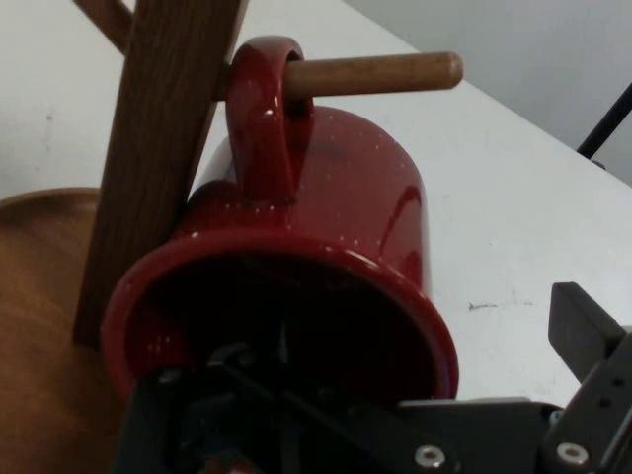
The extra depth of the surface at (512, 307) over the brown wooden mug tree at pixel (159, 129) is 8.2 inches.
Out of the glossy red mug at pixel (336, 197) and the surface at (465, 115), closest to the camera is the glossy red mug at pixel (336, 197).
The z-distance from the camera to the surface at (479, 109) is 21.1 inches.
The distance from the camera to the surface at (443, 394) is 6.6 inches.
From where the picture was taken, the surface at (568, 216) is about 18.4 inches away.
The camera is separated from the surface at (283, 99) by 6.1 inches.
